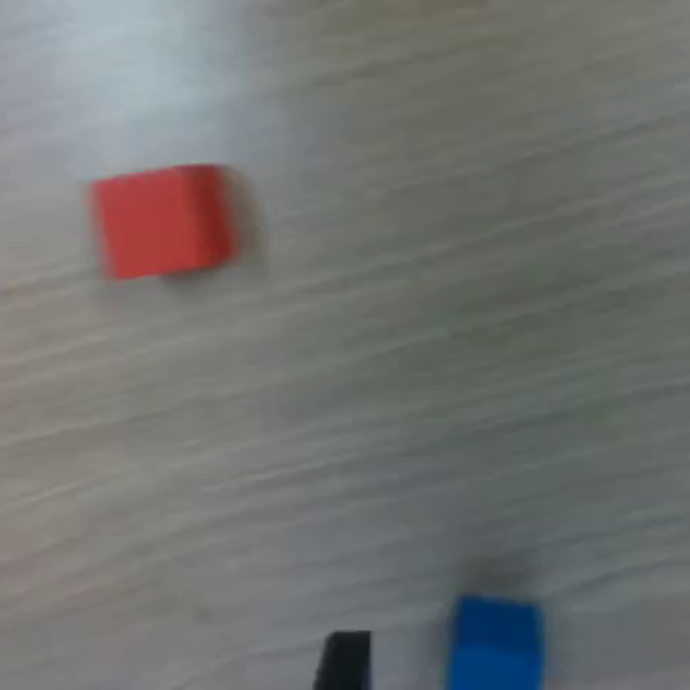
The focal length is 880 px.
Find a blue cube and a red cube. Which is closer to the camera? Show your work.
Blue cube: pixel (496, 646), depth ≈ 24.3 cm
Red cube: pixel (164, 219), depth ≈ 22.0 cm
Comparison: 22.0 < 24.3
Answer: red cube
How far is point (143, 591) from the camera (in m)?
0.270
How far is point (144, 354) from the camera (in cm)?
25.4
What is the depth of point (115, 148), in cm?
24.2
